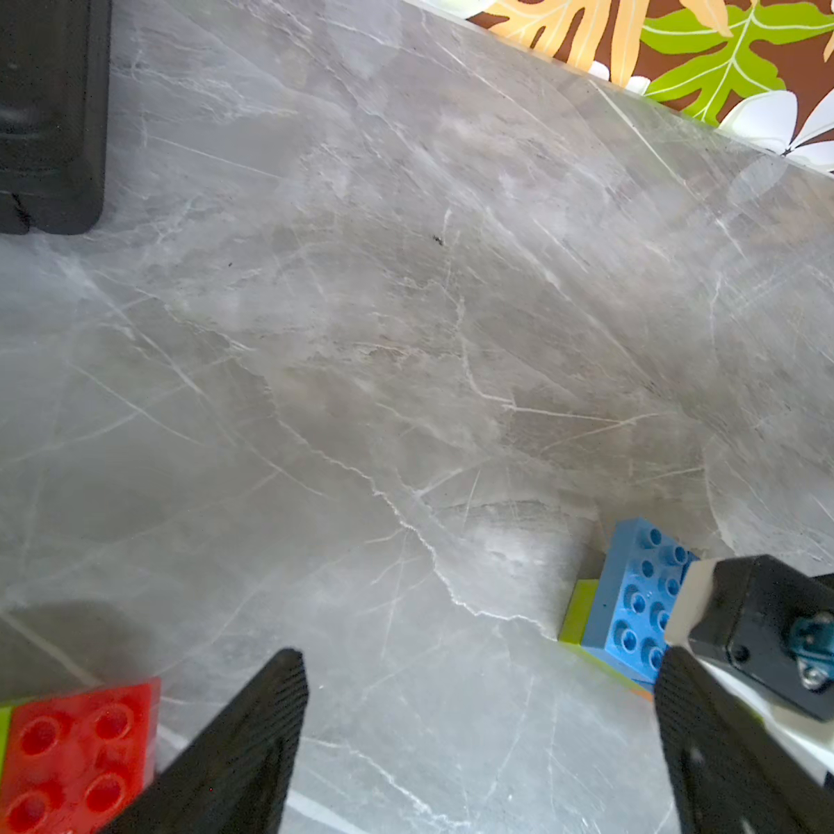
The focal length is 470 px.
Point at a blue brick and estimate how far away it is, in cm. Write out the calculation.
Pixel: (648, 560)
Endpoints: (614, 668), (659, 530)
Span in the image = √((659 − 614)² + (668 − 530)²) = 145 px
Physical span ≈ 6.4 cm
Depth = focal length × physical span ÷ span in the image = 470 × 6.4 ÷ 145 = 20.7 cm
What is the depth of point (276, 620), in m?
0.192
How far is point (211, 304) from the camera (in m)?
0.220
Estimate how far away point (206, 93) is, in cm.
25.4
